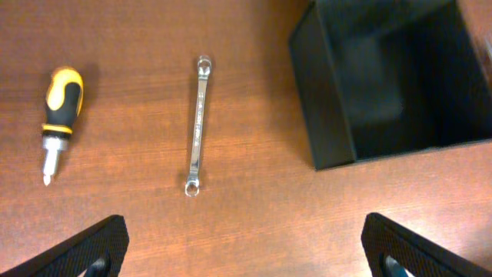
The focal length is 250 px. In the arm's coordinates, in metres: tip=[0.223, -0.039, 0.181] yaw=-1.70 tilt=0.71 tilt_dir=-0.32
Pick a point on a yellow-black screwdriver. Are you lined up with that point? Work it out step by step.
Yellow-black screwdriver: pixel (65, 91)
Going straight down, the gripper lands at: (216, 208)
Offset right in the picture ≈ -0.160 m
Offset up in the picture ≈ 0.113 m
Picture right, in the arm's axes = (cos(yaw), sin(yaw)) = (cos(-1.70), sin(-1.70)) = (-0.129, -0.992)
Picture up, in the arm's axes = (-sin(yaw), cos(yaw)) = (0.992, -0.129)
Move = offset right * picture right + offset up * picture up = -0.160 * (-0.129, -0.992) + 0.113 * (0.992, -0.129) = (0.133, 0.144) m
Goal = tip + move = (0.223, -0.039) + (0.133, 0.144) = (0.356, 0.105) m
Distance to move = sqrt(0.133^2 + 0.144^2) = 0.196 m
Lined up (within 0.02 m)? 0.196 >= 0.02, so no
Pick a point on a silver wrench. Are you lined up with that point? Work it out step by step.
Silver wrench: pixel (192, 188)
Going straight down, the gripper lands at: (216, 208)
Offset right in the picture ≈ -0.029 m
Offset up in the picture ≈ 0.021 m
Picture right, in the arm's axes = (cos(yaw), sin(yaw)) = (cos(-1.70), sin(-1.70)) = (-0.129, -0.992)
Picture up, in the arm's axes = (-sin(yaw), cos(yaw)) = (0.992, -0.129)
Move = offset right * picture right + offset up * picture up = -0.029 * (-0.129, -0.992) + 0.021 * (0.992, -0.129) = (0.025, 0.026) m
Goal = tip + move = (0.223, -0.039) + (0.025, 0.026) = (0.248, -0.013) m
Distance to move = sqrt(0.025^2 + 0.026^2) = 0.036 m
Lined up (within 0.02 m)? 0.036 >= 0.02, so no
